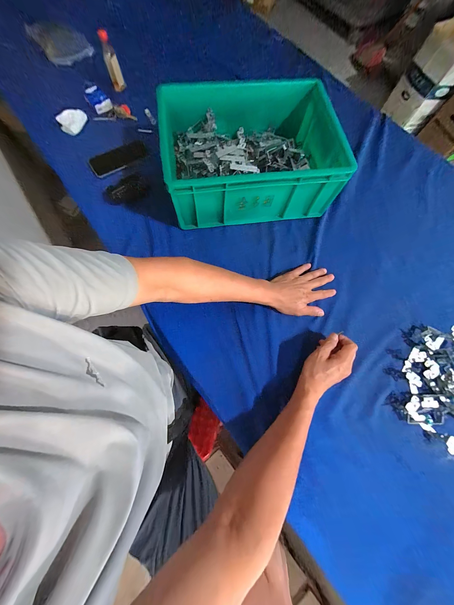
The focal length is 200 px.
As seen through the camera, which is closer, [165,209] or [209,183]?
[209,183]

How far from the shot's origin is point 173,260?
1.117ft

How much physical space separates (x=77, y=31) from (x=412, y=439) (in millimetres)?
1282

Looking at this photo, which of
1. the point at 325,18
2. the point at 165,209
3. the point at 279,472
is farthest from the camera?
the point at 325,18

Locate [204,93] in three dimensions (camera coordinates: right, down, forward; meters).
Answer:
(-0.054, -0.500, 0.489)

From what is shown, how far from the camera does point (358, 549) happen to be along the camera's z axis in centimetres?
34.2

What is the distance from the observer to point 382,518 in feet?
1.168

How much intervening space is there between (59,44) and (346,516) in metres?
1.400

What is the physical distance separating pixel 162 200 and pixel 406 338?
726 mm

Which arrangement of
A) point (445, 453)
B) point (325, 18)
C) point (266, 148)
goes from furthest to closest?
1. point (325, 18)
2. point (266, 148)
3. point (445, 453)

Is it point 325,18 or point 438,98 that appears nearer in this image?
point 438,98

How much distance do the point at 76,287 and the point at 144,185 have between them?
0.468 metres

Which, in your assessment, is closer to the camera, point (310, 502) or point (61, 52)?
point (310, 502)

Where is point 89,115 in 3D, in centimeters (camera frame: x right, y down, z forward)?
(-42.0, -57.5, 62.6)

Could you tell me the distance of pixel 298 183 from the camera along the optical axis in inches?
17.44

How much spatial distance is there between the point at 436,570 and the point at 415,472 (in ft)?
0.441

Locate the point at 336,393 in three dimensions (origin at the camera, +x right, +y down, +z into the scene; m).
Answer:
(0.227, 0.188, 0.422)

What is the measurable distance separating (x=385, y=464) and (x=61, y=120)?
3.561 ft

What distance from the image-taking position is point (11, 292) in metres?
0.177

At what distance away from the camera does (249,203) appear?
0.481 m

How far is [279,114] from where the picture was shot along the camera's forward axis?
55.8 centimetres

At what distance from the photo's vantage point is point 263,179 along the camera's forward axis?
418mm

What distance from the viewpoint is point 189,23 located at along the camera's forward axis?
1.302ft
